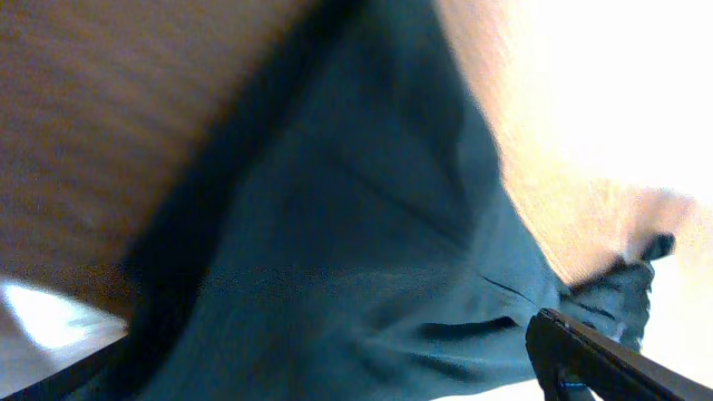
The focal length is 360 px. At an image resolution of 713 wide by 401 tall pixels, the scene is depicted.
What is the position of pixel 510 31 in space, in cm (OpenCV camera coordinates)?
(6.2, -6.9, 14.7)

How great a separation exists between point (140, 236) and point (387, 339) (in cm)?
10.4

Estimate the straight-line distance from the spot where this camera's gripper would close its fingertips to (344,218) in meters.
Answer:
0.034

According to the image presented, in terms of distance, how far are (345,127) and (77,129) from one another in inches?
2.45

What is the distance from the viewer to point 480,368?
21.4 cm

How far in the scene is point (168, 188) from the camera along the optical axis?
3.20 inches

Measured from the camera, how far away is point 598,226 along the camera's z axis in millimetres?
367

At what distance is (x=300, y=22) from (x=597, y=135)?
25.8 cm

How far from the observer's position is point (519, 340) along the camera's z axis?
23.6 centimetres

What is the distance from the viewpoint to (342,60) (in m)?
0.096

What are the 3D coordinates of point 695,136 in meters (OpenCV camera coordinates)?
(0.554, -0.106, 0.590)

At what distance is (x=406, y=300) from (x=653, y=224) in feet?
2.275

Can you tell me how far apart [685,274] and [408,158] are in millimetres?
1124

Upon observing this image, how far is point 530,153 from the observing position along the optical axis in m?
0.199

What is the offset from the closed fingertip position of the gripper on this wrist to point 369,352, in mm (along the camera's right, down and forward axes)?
(5, 27, 50)

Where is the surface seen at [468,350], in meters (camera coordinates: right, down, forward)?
(0.059, 0.081, 0.196)

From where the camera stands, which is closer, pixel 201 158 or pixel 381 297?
pixel 201 158

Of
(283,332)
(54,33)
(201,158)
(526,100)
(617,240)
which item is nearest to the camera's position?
(54,33)

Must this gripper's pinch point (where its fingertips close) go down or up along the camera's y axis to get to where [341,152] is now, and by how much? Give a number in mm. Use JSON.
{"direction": "up", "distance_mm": 48}

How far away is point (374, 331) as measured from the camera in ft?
0.469

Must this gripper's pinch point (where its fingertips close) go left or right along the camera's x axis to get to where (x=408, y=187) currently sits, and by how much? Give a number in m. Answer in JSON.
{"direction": "right", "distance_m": 0.018}

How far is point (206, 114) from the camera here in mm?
81

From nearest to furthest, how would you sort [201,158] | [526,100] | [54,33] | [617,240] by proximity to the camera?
1. [54,33]
2. [201,158]
3. [526,100]
4. [617,240]

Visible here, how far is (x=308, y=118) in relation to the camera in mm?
97

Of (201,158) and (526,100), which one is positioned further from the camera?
(526,100)

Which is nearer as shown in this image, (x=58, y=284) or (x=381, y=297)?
(x=58, y=284)

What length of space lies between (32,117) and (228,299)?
59mm
